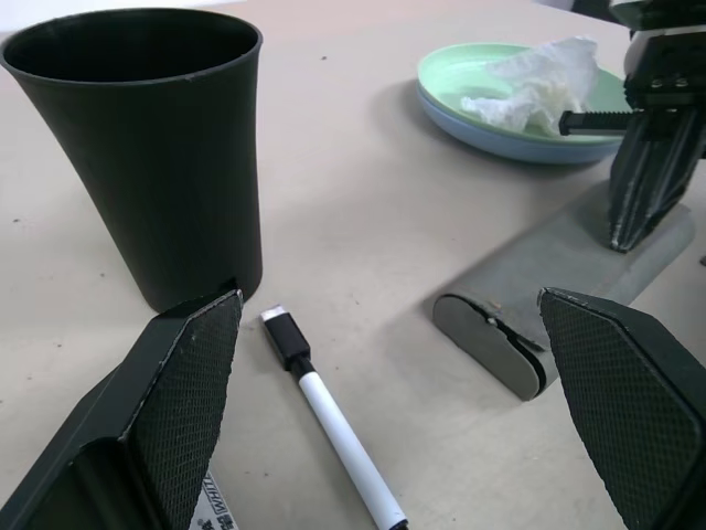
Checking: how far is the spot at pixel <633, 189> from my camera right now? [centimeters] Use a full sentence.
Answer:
Seen from the camera, the spot at pixel <633, 189> lies at a depth of 21.3cm.
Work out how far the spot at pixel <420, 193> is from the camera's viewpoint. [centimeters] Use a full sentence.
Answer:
Relative to the camera, the spot at pixel <420, 193> sits at a depth of 29.2cm.
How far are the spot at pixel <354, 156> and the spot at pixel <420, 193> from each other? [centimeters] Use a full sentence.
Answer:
As the crow flies, the spot at pixel <354, 156> to the spot at pixel <420, 193> is 6.1cm.
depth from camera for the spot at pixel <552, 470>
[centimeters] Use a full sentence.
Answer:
In this image, the depth of the spot at pixel <552, 470> is roughly 16.4cm.
